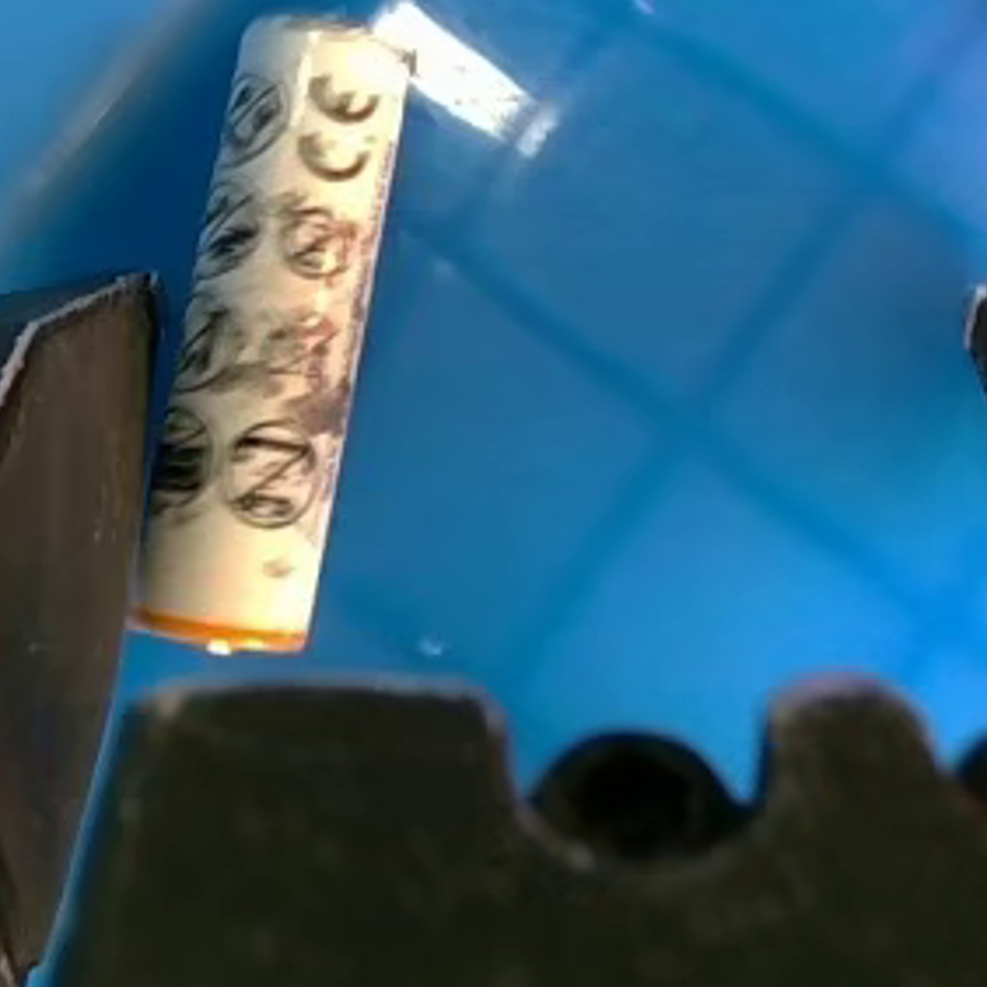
Can you estimate how wide the batteries located at (x=267, y=330) actually is? (in mm) Leave out the unit.
Answer: 14
Can u tell how long the batteries located at (x=267, y=330) is
(in mm) Leave out the unit.
Answer: 49
